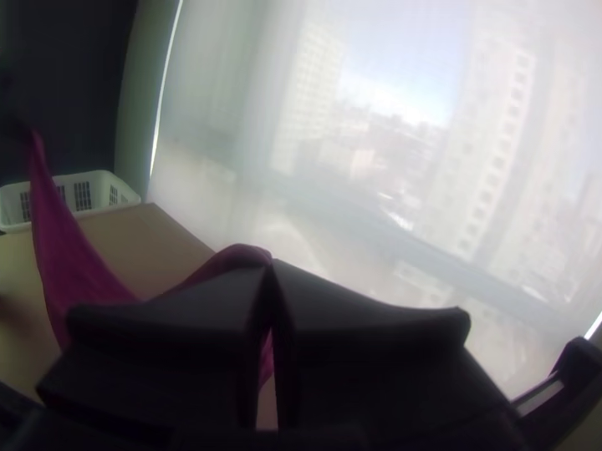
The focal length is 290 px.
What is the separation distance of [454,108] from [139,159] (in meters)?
1.494

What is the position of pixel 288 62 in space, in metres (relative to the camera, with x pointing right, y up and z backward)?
(-0.031, 0.508, -0.795)

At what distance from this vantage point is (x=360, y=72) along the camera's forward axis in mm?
697

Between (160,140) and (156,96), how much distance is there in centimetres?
23.0

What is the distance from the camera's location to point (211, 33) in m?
0.913

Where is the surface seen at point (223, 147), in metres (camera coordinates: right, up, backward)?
(-0.285, 0.288, -1.010)

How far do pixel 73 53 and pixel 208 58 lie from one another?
958 millimetres

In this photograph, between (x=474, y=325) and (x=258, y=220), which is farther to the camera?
(x=258, y=220)

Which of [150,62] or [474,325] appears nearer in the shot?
[474,325]

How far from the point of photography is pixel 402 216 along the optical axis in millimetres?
745

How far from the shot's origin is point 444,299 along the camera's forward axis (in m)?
0.724

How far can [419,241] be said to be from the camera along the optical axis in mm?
735

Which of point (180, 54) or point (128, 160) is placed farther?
point (128, 160)

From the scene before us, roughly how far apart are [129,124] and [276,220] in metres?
1.148

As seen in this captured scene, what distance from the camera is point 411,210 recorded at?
28.66 inches

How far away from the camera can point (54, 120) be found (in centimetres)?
112.0

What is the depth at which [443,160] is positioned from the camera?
25.66 inches
